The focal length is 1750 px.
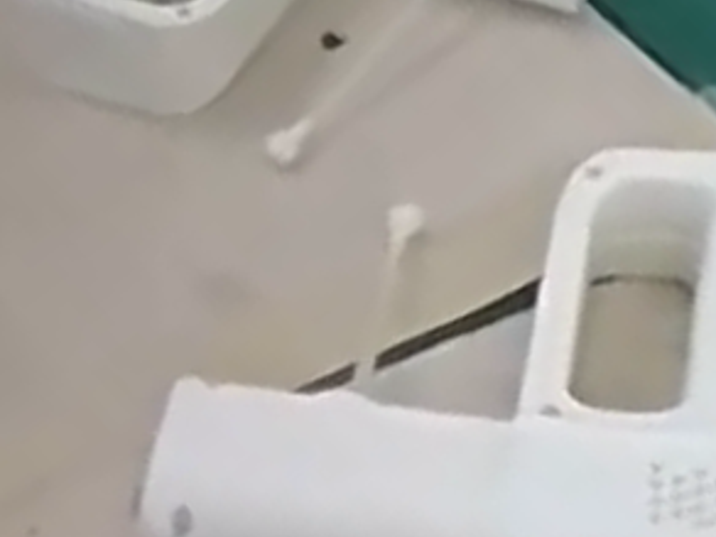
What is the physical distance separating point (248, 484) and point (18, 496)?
4.08 inches

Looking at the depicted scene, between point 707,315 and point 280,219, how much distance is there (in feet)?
0.568

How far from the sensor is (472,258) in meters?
0.670

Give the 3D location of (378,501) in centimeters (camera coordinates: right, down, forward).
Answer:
(0.6, 7.1, 53.9)

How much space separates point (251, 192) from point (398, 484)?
0.185 metres

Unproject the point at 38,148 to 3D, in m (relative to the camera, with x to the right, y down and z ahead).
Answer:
(-0.128, -0.048, 0.694)

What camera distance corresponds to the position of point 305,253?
0.669m

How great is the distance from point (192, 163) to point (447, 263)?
112mm

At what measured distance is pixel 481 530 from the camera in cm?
53.0

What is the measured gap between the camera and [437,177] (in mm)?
695

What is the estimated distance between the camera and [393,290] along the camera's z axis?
0.655 metres

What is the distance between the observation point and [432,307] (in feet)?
2.147

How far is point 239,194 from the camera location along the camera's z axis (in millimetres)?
690

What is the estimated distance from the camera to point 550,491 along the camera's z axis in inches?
20.99

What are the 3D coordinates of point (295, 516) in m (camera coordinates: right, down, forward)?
(-0.019, 0.076, 0.537)

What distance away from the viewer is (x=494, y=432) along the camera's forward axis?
55.4cm
